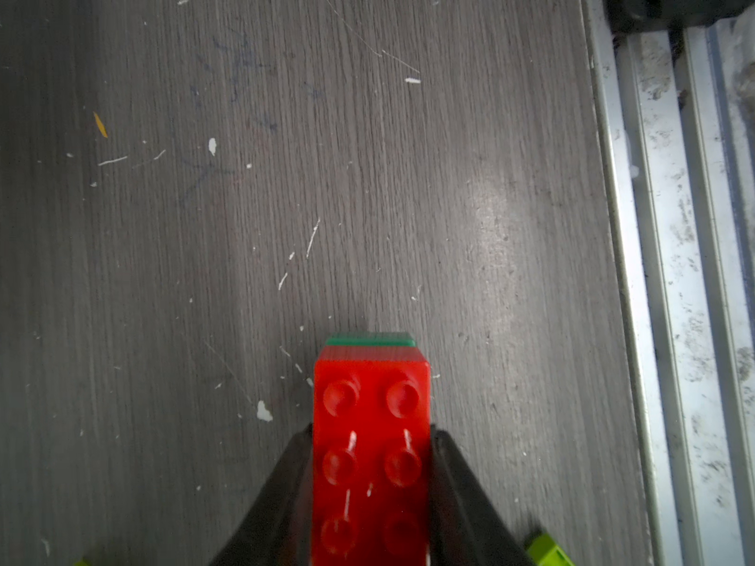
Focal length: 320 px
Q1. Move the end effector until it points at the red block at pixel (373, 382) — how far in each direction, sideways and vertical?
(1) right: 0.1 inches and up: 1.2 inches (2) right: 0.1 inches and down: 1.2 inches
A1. 1

